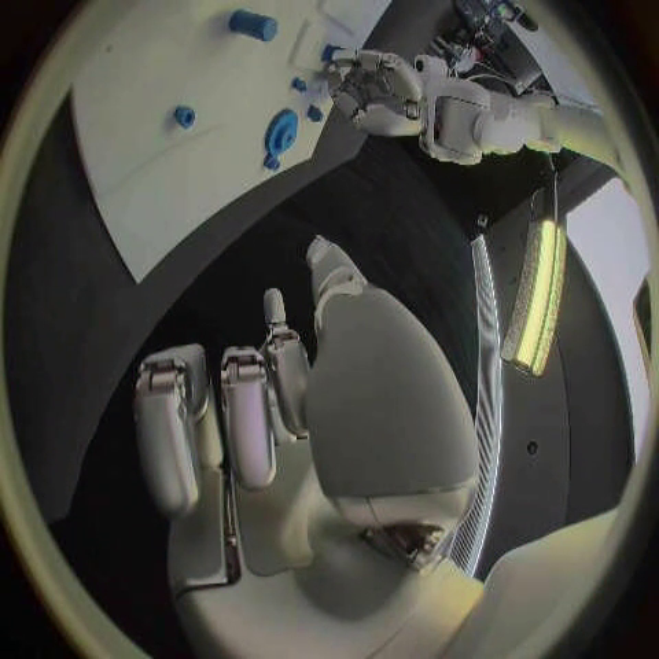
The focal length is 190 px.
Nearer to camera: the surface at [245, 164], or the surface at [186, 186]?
The surface at [186, 186].
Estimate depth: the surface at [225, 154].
0.165 m.
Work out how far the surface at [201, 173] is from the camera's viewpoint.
0.153 m.
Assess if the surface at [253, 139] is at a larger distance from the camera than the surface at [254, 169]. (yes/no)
No.
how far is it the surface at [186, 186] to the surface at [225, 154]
0.057 m.
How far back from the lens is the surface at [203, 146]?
0.130 m.
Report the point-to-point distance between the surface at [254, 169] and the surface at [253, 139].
0.053 m.
